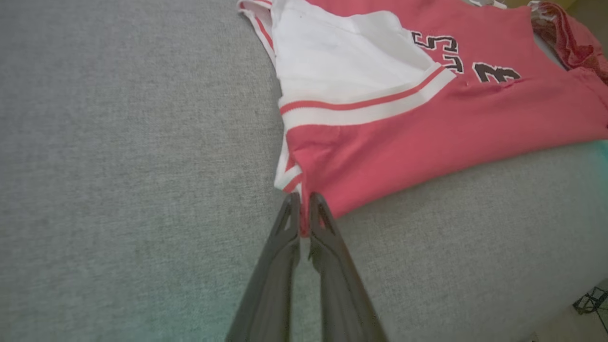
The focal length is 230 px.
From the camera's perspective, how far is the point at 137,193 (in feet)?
0.355

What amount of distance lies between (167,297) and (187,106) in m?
0.097

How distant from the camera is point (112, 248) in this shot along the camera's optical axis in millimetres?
99

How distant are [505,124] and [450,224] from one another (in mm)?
114

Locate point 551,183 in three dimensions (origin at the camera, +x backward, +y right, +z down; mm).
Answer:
(-195, 219, 2)

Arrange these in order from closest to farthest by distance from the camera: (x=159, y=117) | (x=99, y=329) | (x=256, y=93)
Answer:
(x=99, y=329)
(x=159, y=117)
(x=256, y=93)

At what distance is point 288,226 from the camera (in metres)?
0.085

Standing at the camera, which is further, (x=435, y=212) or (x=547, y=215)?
(x=547, y=215)

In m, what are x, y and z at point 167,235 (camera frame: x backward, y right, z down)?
(-0.106, -0.063, 0.025)

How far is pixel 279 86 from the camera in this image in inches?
5.91

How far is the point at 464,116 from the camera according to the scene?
0.177m

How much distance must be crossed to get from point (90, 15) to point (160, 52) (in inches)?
2.14

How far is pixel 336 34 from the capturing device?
6.70 inches

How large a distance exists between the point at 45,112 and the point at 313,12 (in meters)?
0.178

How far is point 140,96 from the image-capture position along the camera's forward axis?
0.409ft

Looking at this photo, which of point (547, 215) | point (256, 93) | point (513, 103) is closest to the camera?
point (256, 93)

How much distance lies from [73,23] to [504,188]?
1.042ft

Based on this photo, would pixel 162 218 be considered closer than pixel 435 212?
Yes

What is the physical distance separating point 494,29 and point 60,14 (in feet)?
1.376

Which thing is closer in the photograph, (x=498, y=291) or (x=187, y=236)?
(x=187, y=236)

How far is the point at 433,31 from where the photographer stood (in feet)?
0.730

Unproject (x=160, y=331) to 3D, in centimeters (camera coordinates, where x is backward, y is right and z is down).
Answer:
(-9.4, -6.0, 6.3)

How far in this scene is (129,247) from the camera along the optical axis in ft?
0.329
